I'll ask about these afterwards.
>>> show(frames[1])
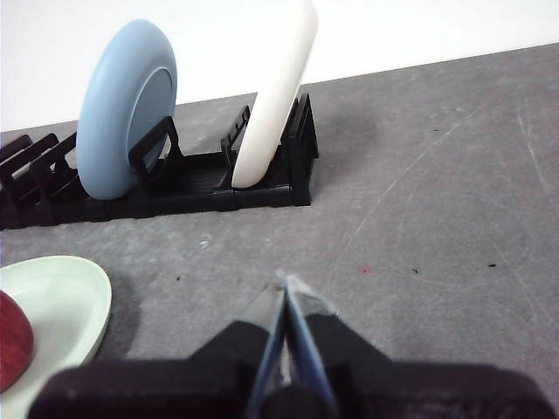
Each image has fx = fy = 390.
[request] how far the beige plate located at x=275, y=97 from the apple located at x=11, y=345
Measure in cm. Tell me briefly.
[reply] approx 25.3 centimeters
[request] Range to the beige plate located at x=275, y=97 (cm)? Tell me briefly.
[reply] Looks like 31.3 centimeters.
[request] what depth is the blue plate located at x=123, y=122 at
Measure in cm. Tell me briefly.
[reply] Approximately 36.6 centimeters.
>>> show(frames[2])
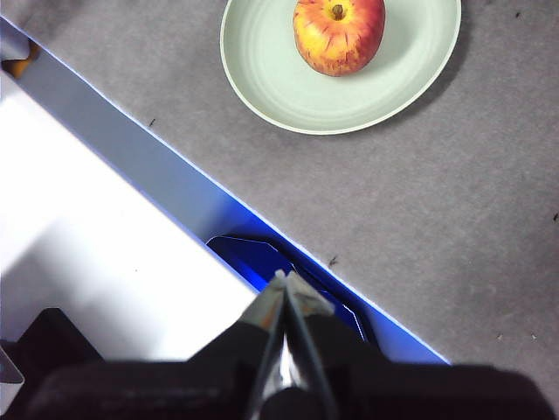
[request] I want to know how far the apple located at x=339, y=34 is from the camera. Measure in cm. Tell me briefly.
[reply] It's 28.5 centimeters away.
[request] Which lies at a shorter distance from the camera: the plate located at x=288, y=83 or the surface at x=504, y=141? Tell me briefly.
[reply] The surface at x=504, y=141 is nearer.
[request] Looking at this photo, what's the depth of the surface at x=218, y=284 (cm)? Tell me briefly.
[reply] 33.3 centimeters, roughly.
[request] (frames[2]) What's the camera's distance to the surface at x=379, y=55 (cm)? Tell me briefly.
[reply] Depth: 34.0 centimeters.
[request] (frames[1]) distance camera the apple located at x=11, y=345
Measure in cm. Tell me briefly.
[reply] About 25.7 centimeters.
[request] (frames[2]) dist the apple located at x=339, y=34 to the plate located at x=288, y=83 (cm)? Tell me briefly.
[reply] They're about 7.9 centimeters apart.
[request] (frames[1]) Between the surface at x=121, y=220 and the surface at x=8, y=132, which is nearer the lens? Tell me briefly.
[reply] The surface at x=121, y=220, I think.
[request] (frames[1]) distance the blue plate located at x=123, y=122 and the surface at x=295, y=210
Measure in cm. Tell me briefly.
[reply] The distance is about 18.2 centimeters.
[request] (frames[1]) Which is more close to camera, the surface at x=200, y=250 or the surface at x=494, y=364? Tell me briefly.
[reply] The surface at x=494, y=364 is closest.
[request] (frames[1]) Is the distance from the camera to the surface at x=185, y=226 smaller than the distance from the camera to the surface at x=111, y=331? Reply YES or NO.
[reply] NO.
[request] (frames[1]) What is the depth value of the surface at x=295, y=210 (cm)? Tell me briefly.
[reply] I'd say 39.4 centimeters.
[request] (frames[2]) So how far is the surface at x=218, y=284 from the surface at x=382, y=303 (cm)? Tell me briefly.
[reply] approx 13.4 centimeters
